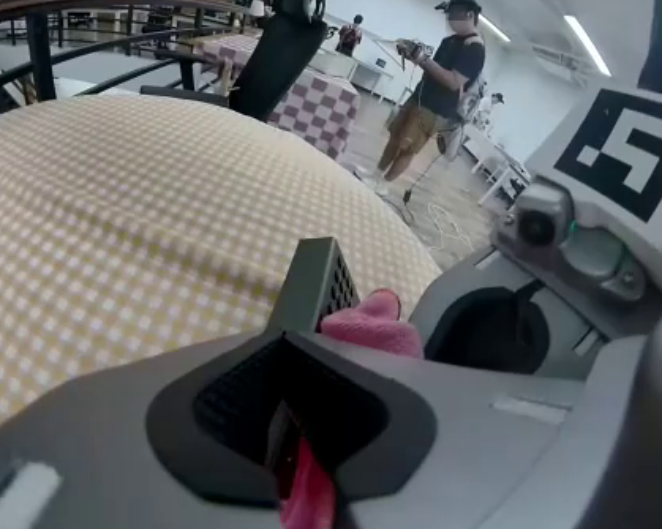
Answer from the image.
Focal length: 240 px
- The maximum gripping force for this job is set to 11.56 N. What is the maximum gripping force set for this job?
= 11.56 N
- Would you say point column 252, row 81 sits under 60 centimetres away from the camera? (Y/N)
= N
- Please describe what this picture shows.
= A gripper with a pink item at its jaws is seen close up beside a table covered with a checked cloth, while people stand in a bright room in the background.
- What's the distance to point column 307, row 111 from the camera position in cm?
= 125.0
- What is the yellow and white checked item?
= A tablecloth
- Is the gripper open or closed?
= The gripper appears to be closed on a pink item.
